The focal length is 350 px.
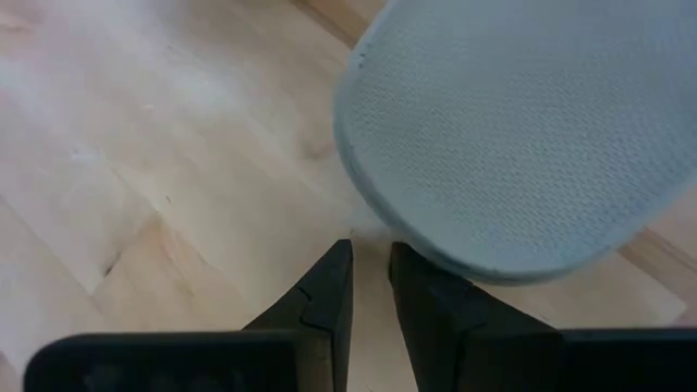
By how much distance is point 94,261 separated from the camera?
13.1cm

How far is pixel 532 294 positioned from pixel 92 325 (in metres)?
0.150

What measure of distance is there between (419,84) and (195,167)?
0.083 m

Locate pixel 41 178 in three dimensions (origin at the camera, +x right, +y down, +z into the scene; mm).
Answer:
(-118, -6, 137)

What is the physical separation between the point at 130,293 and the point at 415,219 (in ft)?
0.356

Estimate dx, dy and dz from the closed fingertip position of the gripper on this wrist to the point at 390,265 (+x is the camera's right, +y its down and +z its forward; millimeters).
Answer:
(3, 3, 1)

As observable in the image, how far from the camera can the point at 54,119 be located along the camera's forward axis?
13.7 centimetres

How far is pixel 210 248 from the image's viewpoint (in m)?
0.121

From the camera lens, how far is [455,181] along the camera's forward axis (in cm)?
8.0

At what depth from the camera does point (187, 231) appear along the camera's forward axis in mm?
123

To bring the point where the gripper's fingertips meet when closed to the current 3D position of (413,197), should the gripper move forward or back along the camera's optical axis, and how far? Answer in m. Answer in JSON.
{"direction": "back", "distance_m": 0.029}

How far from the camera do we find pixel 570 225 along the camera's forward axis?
0.256ft

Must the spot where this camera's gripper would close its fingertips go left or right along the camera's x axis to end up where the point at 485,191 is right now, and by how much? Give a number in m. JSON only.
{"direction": "right", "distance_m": 0.020}

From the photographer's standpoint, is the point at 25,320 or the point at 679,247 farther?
the point at 25,320

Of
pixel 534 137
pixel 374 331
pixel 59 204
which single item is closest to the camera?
pixel 534 137

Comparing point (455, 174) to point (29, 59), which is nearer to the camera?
point (455, 174)

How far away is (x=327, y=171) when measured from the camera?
114 mm

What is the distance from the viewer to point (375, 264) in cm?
11.0

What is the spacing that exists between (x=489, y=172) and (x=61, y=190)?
0.152 metres

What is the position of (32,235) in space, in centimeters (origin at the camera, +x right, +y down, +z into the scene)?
(-12.2, 1.6, 13.7)

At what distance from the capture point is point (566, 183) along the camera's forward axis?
7.8cm

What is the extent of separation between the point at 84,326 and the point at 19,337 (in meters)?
0.030

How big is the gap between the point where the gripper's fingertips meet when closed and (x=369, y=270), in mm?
6

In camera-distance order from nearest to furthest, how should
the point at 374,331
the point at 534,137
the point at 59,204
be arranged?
the point at 534,137, the point at 374,331, the point at 59,204

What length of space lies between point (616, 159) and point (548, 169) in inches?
0.57

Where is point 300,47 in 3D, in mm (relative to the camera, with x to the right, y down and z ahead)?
(-15, -49, 118)

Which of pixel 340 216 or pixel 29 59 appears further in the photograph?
pixel 29 59
